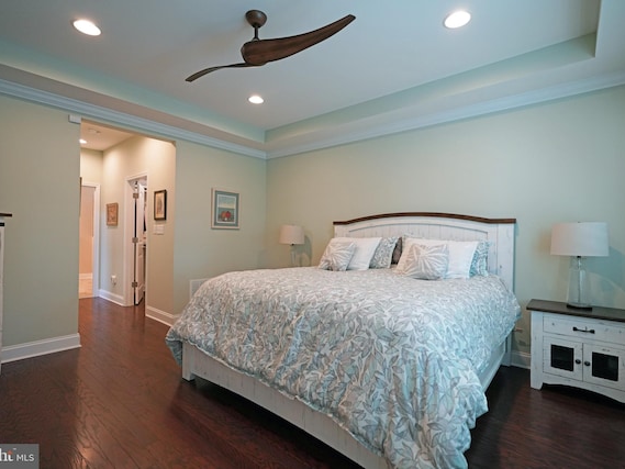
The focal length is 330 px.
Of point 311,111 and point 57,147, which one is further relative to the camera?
point 311,111

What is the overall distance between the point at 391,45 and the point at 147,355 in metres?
3.39

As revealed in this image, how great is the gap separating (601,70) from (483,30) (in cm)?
101

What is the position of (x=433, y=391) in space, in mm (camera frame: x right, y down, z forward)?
(477, 620, 1292)

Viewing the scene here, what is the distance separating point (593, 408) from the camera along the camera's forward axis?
7.21ft

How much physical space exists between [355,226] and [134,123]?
9.06 ft

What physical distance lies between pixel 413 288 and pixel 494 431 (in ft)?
3.06

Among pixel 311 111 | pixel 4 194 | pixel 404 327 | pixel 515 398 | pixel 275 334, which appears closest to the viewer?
pixel 404 327

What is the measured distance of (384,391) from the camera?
1.40 meters

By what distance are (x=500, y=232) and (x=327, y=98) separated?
217 centimetres

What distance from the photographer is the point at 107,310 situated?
4751mm

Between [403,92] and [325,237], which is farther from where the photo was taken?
[325,237]

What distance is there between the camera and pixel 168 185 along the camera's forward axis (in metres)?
4.24

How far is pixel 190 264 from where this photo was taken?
4.24 metres

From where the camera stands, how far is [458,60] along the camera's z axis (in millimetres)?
2700

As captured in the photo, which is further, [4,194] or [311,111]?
[311,111]

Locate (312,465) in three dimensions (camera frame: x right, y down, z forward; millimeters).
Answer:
(1, 1140, 1622)

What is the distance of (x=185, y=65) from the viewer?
286 cm

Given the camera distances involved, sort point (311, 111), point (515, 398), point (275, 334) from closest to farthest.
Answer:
point (275, 334) < point (515, 398) < point (311, 111)

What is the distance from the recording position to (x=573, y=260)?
2671 millimetres

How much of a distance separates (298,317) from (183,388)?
1.24m

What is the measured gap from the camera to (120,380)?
2.50 metres

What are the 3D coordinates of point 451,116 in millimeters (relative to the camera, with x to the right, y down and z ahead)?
(1409, -1185, 3305)
